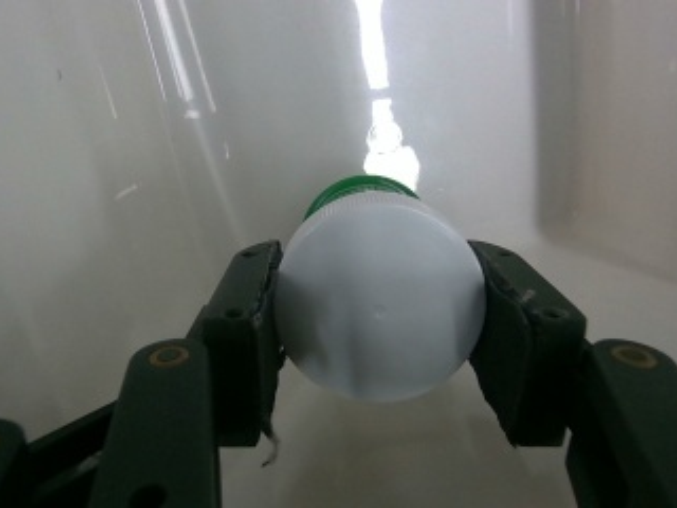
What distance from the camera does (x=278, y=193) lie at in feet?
0.563

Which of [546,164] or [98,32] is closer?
[98,32]

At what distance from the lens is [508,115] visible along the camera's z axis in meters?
0.173

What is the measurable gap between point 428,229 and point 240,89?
0.104m

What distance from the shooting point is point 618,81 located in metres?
0.164

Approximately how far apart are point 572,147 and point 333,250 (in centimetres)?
13.6

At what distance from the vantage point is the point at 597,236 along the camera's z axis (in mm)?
182

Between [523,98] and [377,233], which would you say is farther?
[523,98]

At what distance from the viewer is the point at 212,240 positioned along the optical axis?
0.173 meters

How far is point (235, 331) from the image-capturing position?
0.239 ft

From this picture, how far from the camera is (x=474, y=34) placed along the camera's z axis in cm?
16.3

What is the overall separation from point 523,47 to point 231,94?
0.349 ft

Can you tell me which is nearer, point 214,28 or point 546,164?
point 214,28

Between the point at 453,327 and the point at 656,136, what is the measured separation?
121 millimetres

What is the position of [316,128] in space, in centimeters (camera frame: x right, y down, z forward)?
(-0.8, -4.6, 16.6)

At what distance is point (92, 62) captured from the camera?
144 millimetres

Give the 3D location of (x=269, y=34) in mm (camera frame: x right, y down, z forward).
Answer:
(-23, -75, 156)

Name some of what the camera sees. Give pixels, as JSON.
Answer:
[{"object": "small white bottle", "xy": [375, 307]}]
